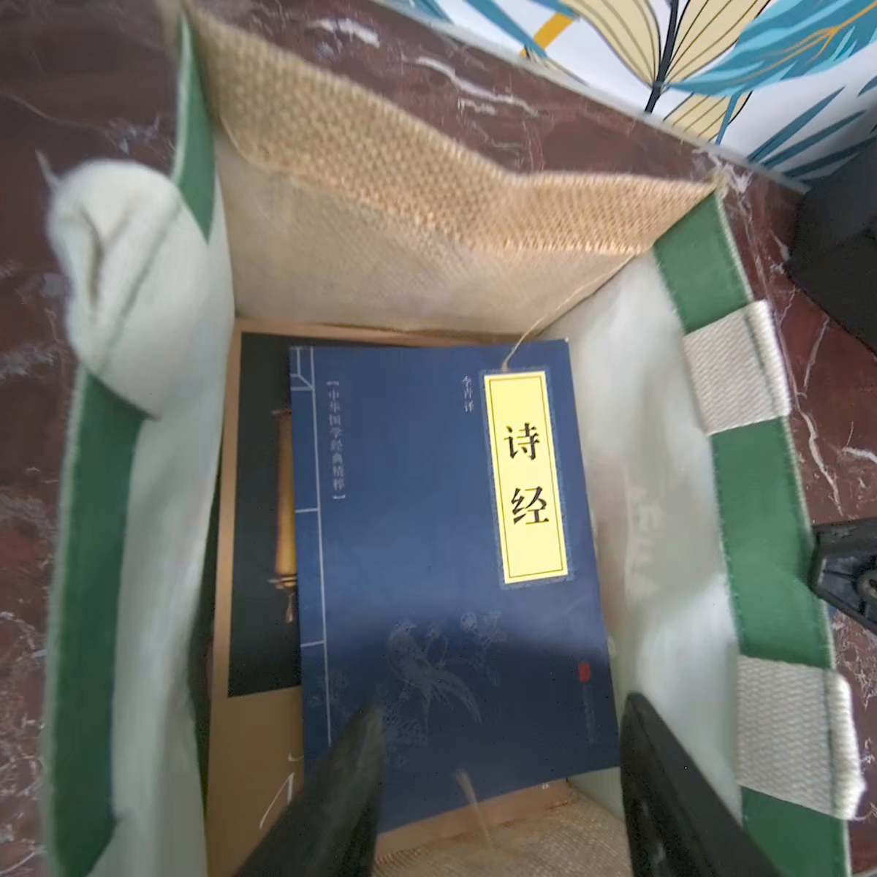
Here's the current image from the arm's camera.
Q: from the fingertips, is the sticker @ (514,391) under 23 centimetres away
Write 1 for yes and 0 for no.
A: 1
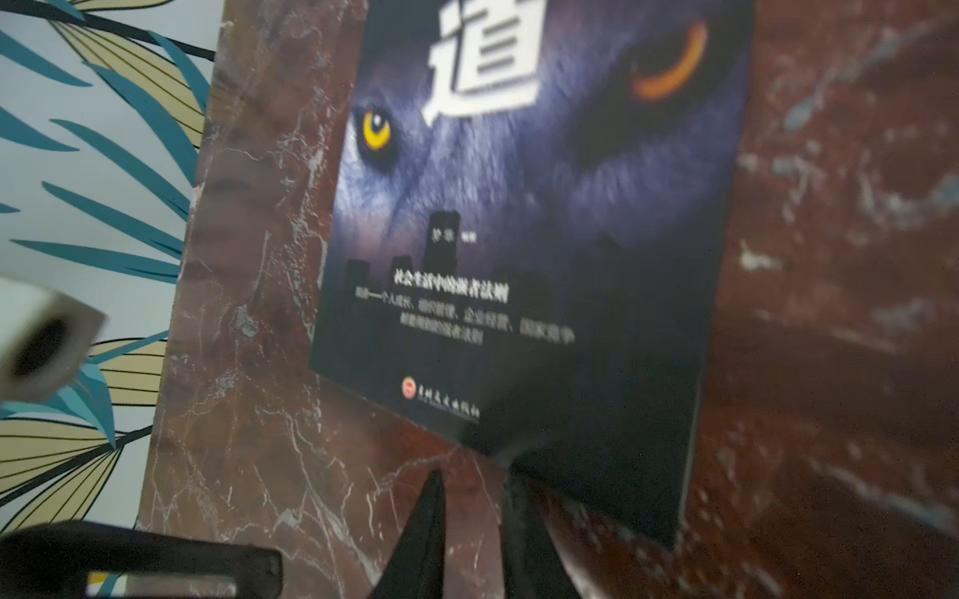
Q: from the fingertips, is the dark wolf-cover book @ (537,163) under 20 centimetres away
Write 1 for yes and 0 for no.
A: 1
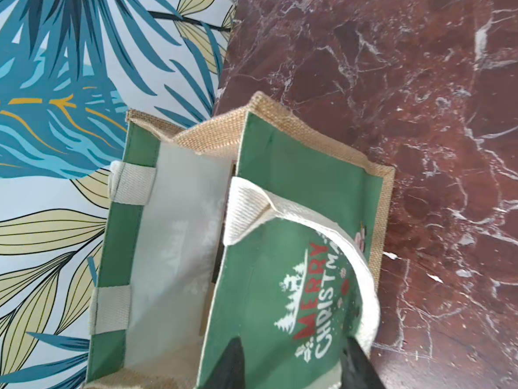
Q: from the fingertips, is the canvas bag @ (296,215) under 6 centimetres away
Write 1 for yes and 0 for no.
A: 0
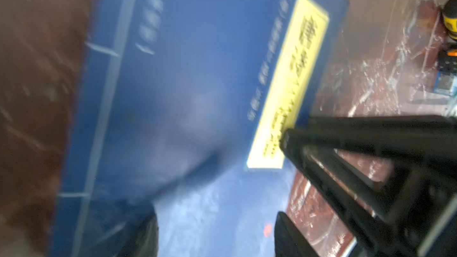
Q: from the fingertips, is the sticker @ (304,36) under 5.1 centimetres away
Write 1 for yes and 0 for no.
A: 0
